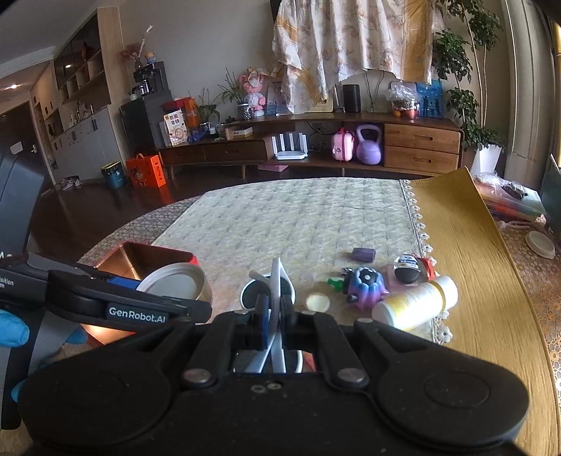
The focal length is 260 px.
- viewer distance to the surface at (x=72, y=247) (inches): 65.9
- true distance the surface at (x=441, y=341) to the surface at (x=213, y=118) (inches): 95.4
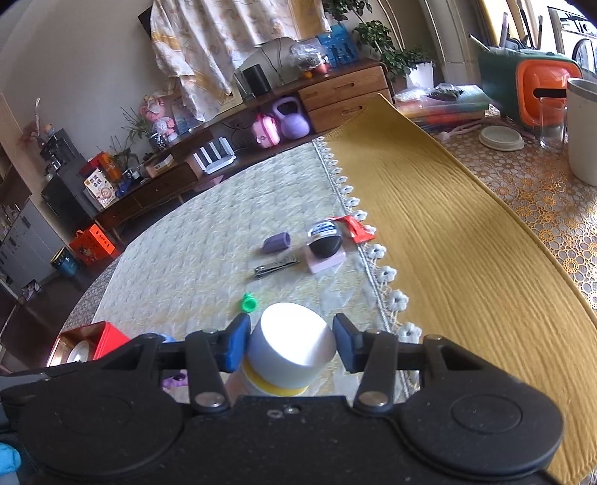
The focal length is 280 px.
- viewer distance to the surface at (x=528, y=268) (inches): 7.5
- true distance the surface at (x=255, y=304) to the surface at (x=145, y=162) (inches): 73.5
